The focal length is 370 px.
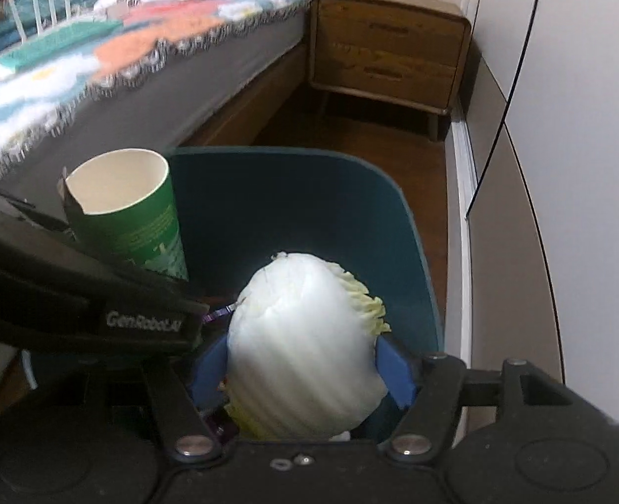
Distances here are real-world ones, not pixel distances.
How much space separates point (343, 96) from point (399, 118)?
9.12 inches

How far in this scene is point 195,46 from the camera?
504mm

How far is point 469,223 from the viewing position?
743mm

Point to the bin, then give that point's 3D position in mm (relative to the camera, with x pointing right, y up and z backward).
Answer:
(312, 192), at (3, 49, -304)

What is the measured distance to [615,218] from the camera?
0.231 metres

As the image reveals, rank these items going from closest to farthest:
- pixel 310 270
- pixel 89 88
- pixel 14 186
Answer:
1. pixel 310 270
2. pixel 14 186
3. pixel 89 88

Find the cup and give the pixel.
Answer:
[134, 223]

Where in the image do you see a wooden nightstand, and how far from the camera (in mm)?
(387, 54), 1017 mm

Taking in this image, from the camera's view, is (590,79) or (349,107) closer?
(590,79)

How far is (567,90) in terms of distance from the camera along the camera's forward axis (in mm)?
340

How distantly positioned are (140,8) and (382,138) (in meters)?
0.838

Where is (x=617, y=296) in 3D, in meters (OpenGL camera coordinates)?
(0.241, -0.035, -0.211)

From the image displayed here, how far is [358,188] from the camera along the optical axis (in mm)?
285

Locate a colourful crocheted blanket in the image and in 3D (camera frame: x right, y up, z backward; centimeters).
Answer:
(114, 54), at (-27.1, 27.5, -40.6)

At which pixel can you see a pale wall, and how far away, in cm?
[610, 162], 24.5 cm

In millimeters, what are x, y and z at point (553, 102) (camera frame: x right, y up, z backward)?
(325, 198, -380)

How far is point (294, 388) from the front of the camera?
0.119 m

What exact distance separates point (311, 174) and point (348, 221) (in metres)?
0.049

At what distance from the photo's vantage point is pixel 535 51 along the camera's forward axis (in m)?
0.447

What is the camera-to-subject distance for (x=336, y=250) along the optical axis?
0.331 metres

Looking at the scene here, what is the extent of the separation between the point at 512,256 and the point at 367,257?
0.293 meters

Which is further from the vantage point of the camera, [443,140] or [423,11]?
[443,140]
